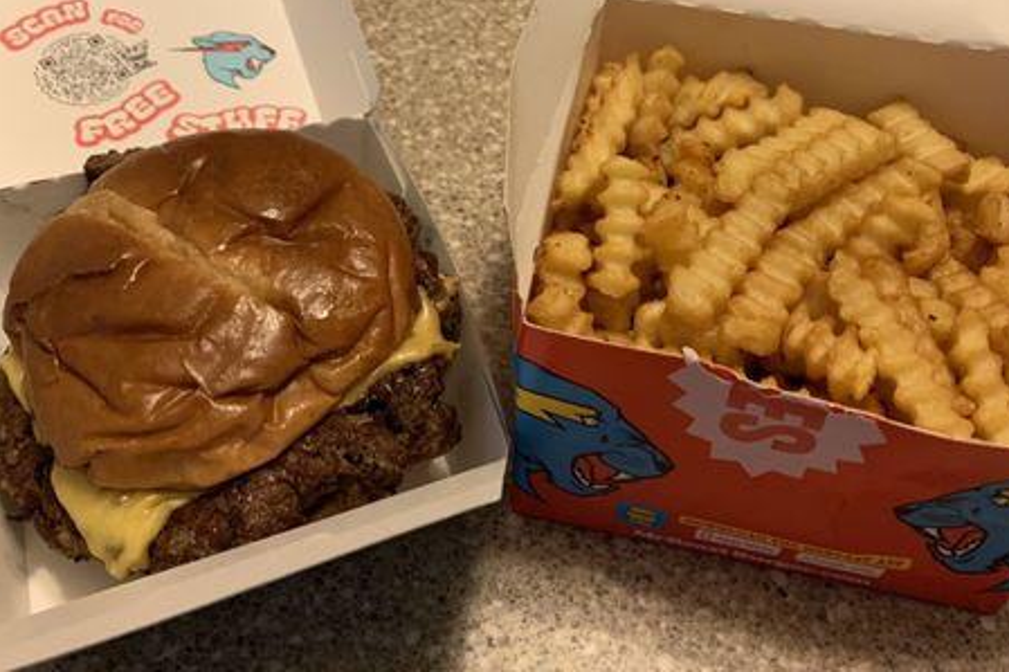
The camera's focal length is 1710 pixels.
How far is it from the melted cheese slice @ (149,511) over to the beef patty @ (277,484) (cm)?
~3.1 cm
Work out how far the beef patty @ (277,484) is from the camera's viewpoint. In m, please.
~0.408 m
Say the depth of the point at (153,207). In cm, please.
~42.7 cm
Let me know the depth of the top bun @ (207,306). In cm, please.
~40.6 cm
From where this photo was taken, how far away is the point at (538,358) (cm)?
~39.2 cm
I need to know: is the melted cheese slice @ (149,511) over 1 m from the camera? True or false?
False
